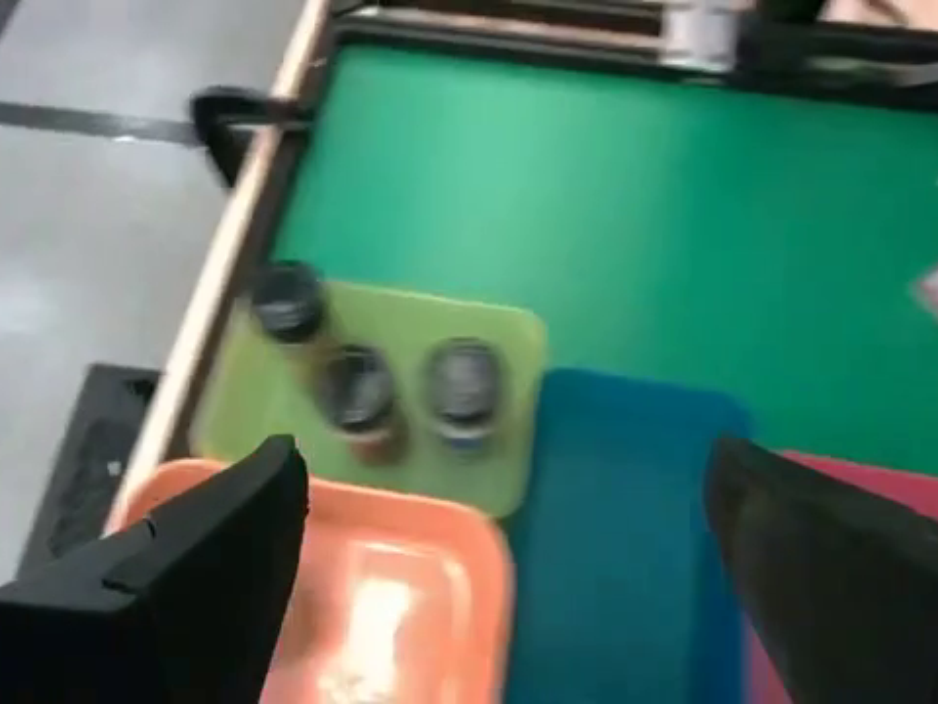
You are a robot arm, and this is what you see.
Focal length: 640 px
the orange tray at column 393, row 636 separation from fingertips: 30.6 cm
the dark-lidded jar at column 358, row 403 separation from fingertips: 22.0 cm
